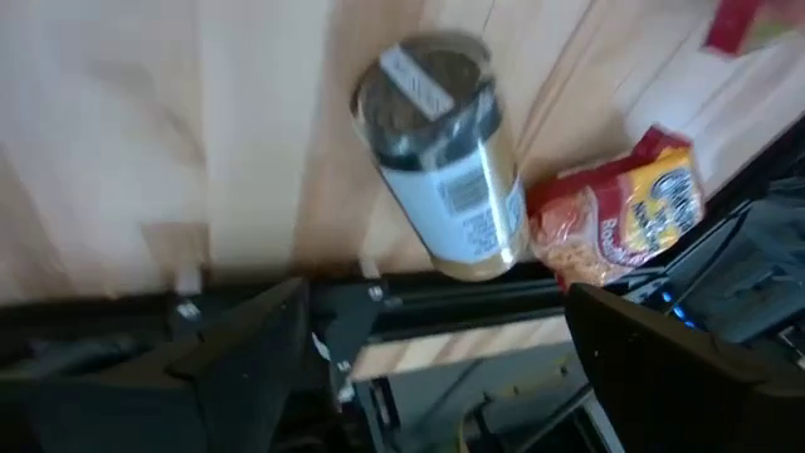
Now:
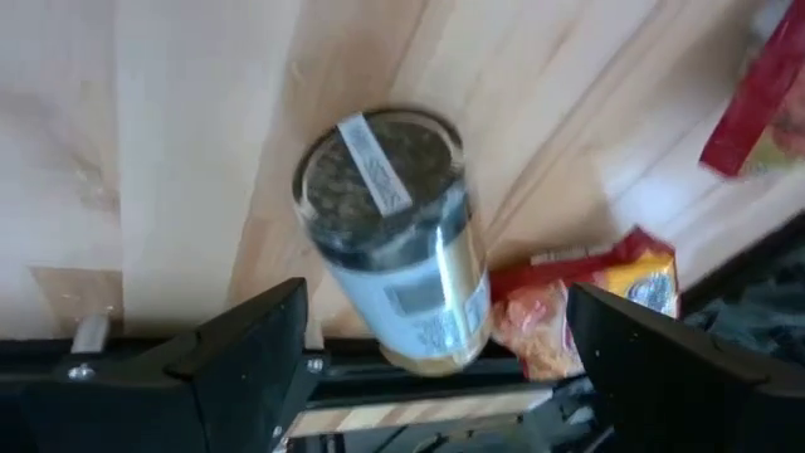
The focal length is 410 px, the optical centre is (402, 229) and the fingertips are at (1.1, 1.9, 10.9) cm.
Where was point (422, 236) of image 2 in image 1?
[464, 133]
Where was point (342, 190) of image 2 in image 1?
[392, 106]
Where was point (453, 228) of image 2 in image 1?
[489, 126]
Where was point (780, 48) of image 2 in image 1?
out of view
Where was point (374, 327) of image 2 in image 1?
[429, 237]
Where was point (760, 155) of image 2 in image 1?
[756, 30]
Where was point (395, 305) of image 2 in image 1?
[447, 203]
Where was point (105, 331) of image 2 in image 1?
[198, 282]
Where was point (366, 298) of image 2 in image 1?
[422, 200]
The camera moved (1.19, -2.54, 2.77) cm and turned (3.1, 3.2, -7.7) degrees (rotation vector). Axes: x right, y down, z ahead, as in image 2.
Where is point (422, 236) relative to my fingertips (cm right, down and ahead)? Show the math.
Same point in image 1: (464, 133)
Lens distortion: small
Without the rotation = (464, 133) rotated by (-3.1, -3.2, 7.7) degrees = (451, 164)
Disparity in y = 164 - 236 = -72 px
Pixels from centre = 164 - 229 = -65 px
Depth = (focal length * move down - pixels from centre * move ahead) / disparity = (410 * (-2.54) - (-65) * 2.77) / (-72) = (-1041.4 - (-180.05)) / (-72) = -861.35 / (-72) = 12.0 cm
Right of the camera = (x - centre x) * depth / focal length = (422 - 402) * 12.0 / 410 = 0.6 cm
Down from the camera = (y - centre y) * depth / focal length = (236 - 229) * 12.0 / 410 = 0.2 cm
From the fingertips = (right, down, depth) - fingertips = (0.6, 0.2, 12.0) - (1.1, 1.9, 10.9) = (-0.5, -1.7, 1.1) cm
Between the fingers? maybe
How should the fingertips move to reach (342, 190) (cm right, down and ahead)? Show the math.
Same point in image 1: (392, 106)
Lens distortion: small
Without the rotation = (392, 106) rotated by (-3.1, -3.2, 7.7) degrees = (384, 128)
Disparity in y = 128 - 190 = -62 px
Pixels from centre = 128 - 229 = -101 px
Depth = (focal length * move down - pixels from centre * move ahead) / disparity = (410 * (-2.54) - (-101) * 2.77) / (-62) = (-1041.4 - (-279.77)) / (-62) = -761.63 / (-62) = 12.3 cm
Right of the camera = (x - centre x) * depth / focal length = (342 - 402) * 12.3 / 410 = -1.8 cm
Down from the camera = (y - centre y) * depth / focal length = (190 - 229) * 12.3 / 410 = -1.2 cm
From the fingertips = (right, down, depth) - fingertips = (-1.8, -1.2, 12.3) - (1.1, 1.9, 10.9) = (-2.9, -3.1, 1.4) cm
Between the fingers? no
